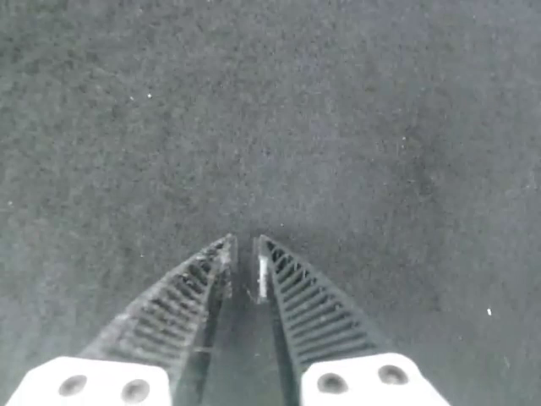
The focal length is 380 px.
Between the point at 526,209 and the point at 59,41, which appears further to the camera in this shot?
the point at 526,209

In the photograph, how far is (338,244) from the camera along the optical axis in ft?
0.453

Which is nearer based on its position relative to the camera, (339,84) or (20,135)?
(20,135)

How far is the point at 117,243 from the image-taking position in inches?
4.79

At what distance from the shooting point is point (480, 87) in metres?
0.152

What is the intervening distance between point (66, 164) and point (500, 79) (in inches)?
6.44

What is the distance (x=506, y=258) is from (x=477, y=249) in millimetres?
14

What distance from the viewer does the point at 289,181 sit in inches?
5.29

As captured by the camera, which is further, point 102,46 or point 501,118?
point 501,118

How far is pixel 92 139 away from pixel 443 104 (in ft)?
0.416

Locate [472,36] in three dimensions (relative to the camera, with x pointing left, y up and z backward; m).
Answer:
(-0.081, 0.063, -0.151)

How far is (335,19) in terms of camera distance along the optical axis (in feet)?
0.455

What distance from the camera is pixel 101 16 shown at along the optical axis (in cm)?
12.2

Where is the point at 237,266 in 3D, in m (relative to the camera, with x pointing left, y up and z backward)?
(0.009, -0.023, -0.126)

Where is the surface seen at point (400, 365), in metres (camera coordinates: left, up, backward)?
(-0.027, -0.033, -0.076)

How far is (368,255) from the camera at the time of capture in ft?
0.461

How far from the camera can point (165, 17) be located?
126mm

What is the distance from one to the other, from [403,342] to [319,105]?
0.093 meters

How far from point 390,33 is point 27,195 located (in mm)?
136

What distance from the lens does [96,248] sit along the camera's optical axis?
12.0 centimetres

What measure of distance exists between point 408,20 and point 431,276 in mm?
97
